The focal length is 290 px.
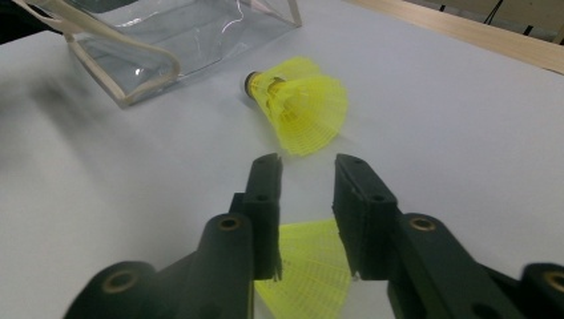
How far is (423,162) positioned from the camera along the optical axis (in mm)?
224

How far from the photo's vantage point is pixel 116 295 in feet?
0.178

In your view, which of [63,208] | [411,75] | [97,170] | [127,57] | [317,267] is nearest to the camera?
[317,267]

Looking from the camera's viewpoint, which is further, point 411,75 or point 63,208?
point 411,75

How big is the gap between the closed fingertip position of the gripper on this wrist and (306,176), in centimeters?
11.3

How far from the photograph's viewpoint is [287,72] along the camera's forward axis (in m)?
0.247

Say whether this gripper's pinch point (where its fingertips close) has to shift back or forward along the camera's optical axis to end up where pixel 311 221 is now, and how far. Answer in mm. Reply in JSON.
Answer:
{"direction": "forward", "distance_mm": 84}

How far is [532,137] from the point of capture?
231 mm

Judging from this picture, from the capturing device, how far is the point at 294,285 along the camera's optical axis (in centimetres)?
17.1

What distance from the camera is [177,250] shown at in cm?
19.2

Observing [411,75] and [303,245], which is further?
[411,75]

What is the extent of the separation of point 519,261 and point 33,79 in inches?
19.92

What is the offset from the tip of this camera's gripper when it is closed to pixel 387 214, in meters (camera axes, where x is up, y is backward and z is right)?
(-0.008, 0.039, 0.018)

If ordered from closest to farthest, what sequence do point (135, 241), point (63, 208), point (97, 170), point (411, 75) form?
point (135, 241) < point (63, 208) < point (97, 170) < point (411, 75)

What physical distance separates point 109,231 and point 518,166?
304mm

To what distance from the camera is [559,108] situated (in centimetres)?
24.9

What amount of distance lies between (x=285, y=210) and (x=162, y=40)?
0.317 meters

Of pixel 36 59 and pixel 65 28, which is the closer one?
pixel 65 28

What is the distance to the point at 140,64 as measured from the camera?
344 mm

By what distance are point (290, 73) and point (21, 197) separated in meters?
0.244

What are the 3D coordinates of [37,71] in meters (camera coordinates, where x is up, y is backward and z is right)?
(0.111, -0.363, -0.308)

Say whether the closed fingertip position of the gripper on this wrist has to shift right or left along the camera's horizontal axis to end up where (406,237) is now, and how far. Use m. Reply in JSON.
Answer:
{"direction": "right", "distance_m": 0.019}

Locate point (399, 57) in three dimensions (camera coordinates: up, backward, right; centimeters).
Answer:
(11.2, -31.9, 13.1)

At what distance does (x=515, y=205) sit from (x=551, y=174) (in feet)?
0.143

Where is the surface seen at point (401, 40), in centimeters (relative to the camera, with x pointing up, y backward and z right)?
(14.1, -34.1, 14.2)

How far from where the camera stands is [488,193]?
20.1cm

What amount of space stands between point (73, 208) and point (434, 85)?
0.336 metres
